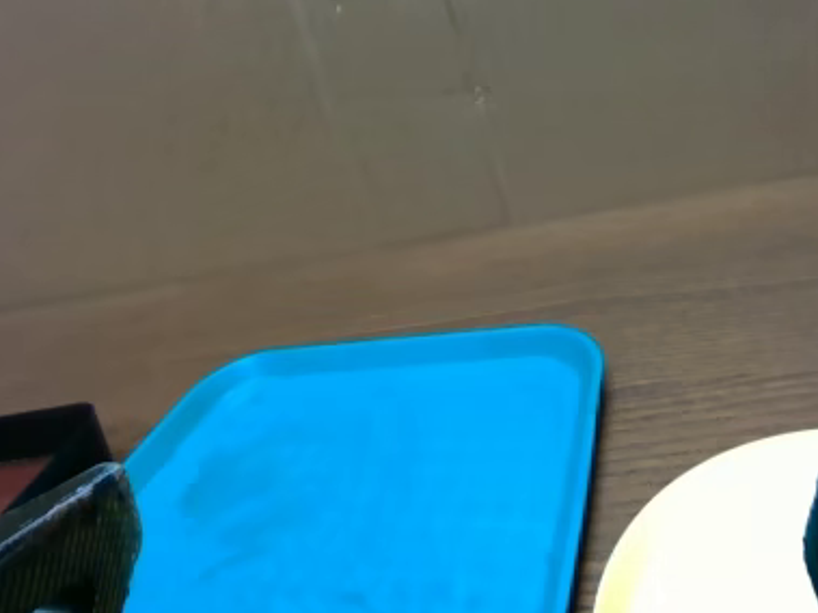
How far are the fingers' ends from the tray @ (361, 469)? Use a full sentence. -> The separation between the fingertips and the tray @ (361, 469) measures 32.4 centimetres.
